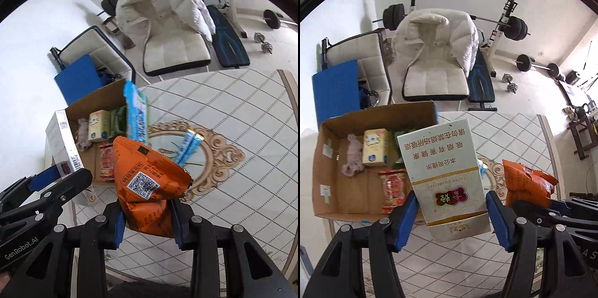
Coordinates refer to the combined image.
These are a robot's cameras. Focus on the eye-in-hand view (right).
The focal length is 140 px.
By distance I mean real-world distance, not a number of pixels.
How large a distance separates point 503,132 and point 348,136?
511 millimetres

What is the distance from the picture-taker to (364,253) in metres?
0.28

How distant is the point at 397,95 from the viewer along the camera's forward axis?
1.29 metres

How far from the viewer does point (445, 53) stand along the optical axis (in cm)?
88.0

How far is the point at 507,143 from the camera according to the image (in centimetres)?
44.7

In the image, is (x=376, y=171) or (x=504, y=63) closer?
(x=376, y=171)

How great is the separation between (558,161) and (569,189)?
133.4cm

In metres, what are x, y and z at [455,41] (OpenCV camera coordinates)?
(0.042, -0.741, 0.764)

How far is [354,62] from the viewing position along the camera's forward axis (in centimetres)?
52.8

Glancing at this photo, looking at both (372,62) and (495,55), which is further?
(495,55)

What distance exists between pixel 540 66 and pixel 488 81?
1477mm

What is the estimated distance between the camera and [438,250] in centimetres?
32.0

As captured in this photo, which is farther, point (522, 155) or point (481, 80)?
point (481, 80)

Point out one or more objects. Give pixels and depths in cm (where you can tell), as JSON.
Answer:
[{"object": "red snack packet", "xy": [393, 190], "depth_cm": 32.7}, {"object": "white jacket", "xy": [463, 40], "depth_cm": 74.3}, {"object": "weight bench", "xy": [480, 80], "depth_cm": 129.1}, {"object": "blue board", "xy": [336, 91]}, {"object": "white cigarette carton", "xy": [444, 174], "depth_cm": 10.3}, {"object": "yellow tissue pack", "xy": [375, 147], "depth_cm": 34.4}]

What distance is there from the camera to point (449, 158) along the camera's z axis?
10.2 cm

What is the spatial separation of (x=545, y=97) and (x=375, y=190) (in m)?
2.21

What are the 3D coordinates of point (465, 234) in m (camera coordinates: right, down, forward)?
(0.015, 0.077, 0.109)

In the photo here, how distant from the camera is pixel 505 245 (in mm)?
61
